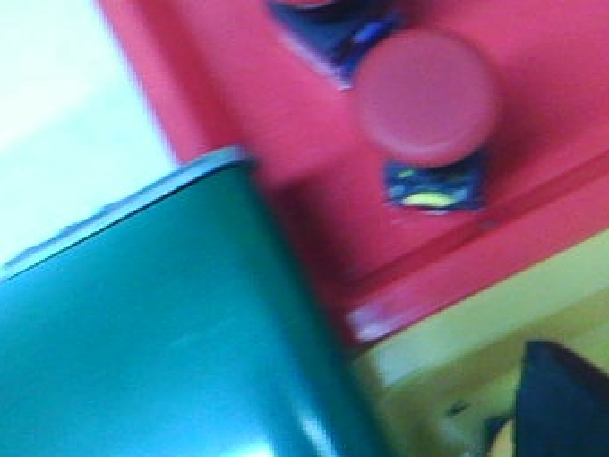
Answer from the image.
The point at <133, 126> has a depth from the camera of 329 mm.
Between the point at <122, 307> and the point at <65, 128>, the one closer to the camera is the point at <122, 307>.
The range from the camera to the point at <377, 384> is 265 mm.
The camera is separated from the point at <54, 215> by 327 mm.
